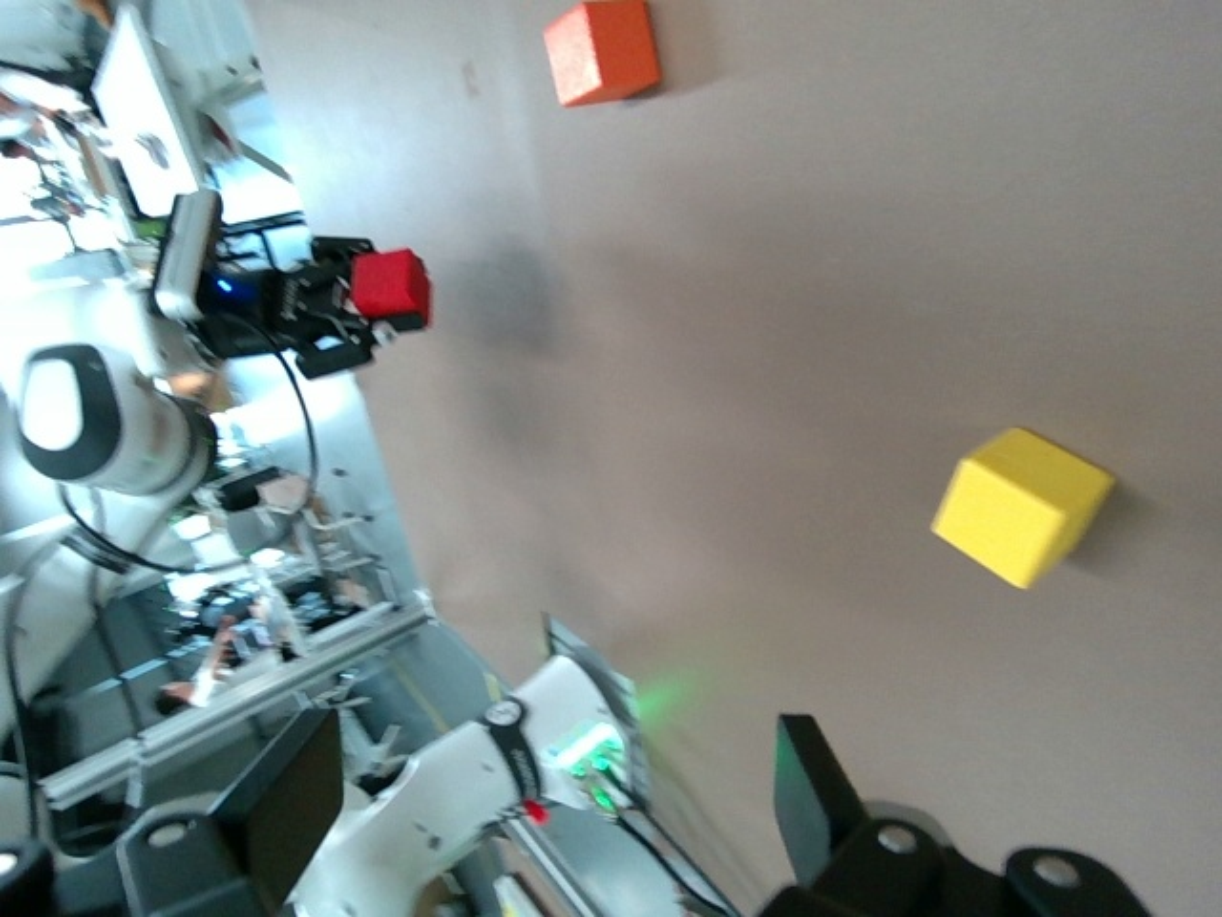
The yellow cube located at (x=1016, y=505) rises 5.6 centimeters from the table.
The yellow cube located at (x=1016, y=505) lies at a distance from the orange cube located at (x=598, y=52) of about 35.3 centimeters.
